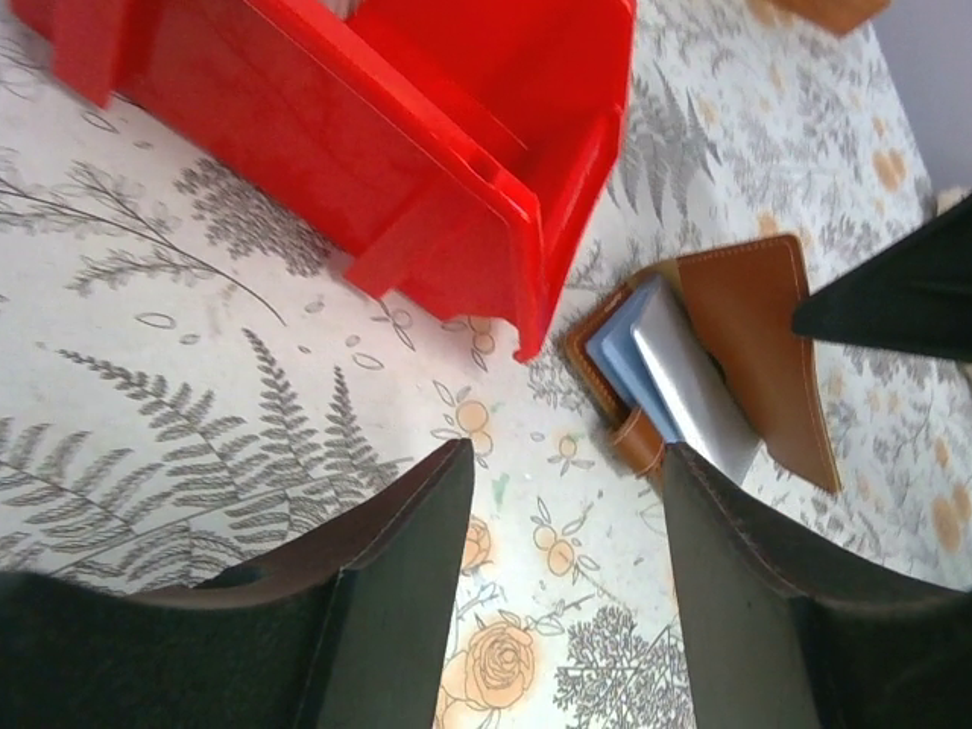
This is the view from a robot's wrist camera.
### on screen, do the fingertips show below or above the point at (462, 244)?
Below

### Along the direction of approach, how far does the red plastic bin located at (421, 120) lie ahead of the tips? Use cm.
6.1cm

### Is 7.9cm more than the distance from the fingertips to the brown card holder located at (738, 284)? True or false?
False

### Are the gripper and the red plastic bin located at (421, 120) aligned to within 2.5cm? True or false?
False

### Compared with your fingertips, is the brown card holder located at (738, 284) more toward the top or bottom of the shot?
Top

